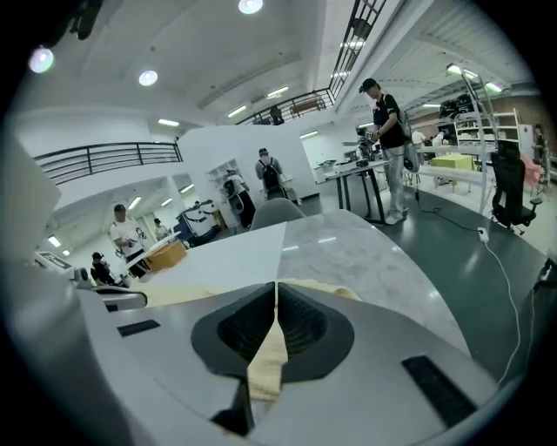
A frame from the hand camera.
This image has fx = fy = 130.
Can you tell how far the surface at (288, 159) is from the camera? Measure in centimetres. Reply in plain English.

I'd estimate 353 cm.

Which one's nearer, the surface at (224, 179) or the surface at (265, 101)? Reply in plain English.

That's the surface at (224, 179).

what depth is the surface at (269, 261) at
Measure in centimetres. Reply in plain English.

About 34 cm from the camera.

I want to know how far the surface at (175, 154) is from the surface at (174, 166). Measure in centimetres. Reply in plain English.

Estimated: 84 cm.

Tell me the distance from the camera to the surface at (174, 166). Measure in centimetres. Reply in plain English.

Roughly 358 cm.

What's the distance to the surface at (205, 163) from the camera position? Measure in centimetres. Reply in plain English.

Looks like 377 cm.

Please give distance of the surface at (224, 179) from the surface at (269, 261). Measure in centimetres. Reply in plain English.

Straight line: 409 cm.

